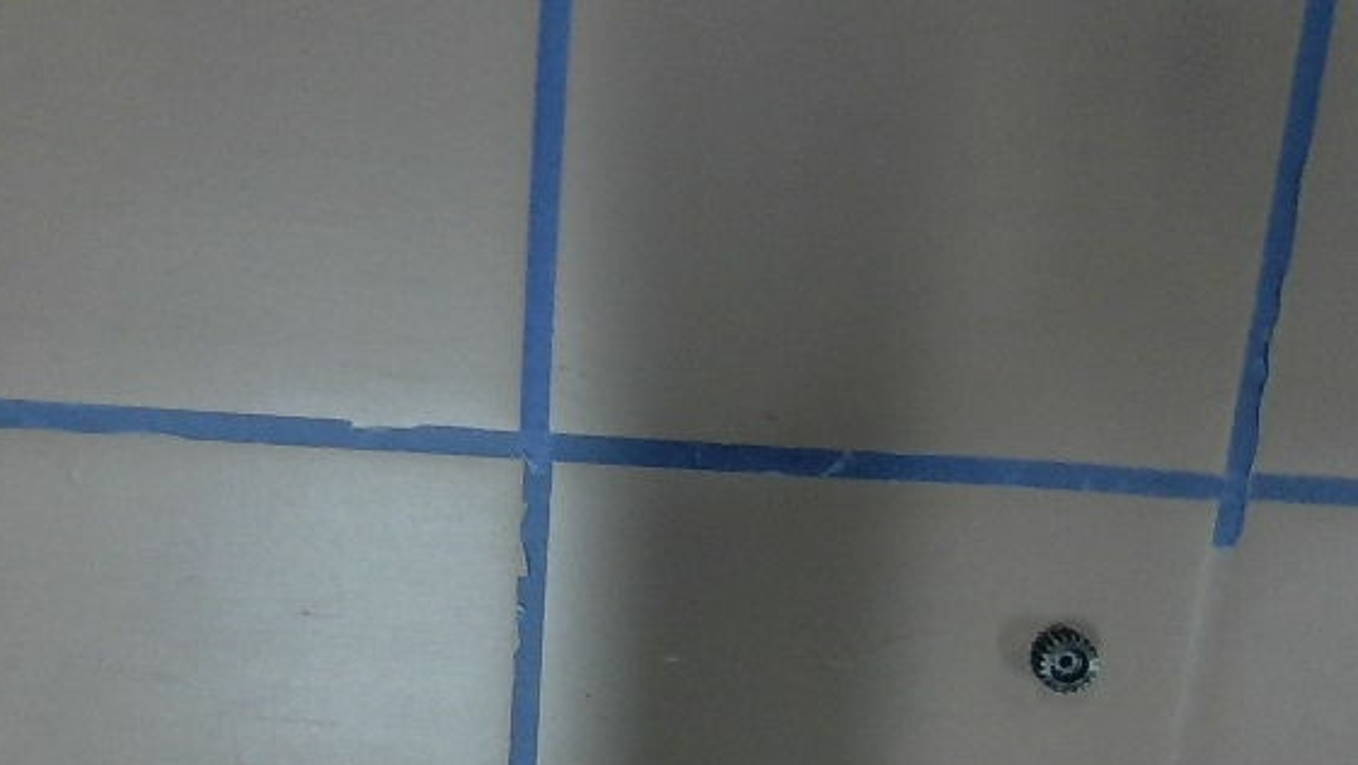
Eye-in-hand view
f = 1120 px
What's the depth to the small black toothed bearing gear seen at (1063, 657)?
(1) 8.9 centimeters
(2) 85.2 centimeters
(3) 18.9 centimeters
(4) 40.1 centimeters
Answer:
4
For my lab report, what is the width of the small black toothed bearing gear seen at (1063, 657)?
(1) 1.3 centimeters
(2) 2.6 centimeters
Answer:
2
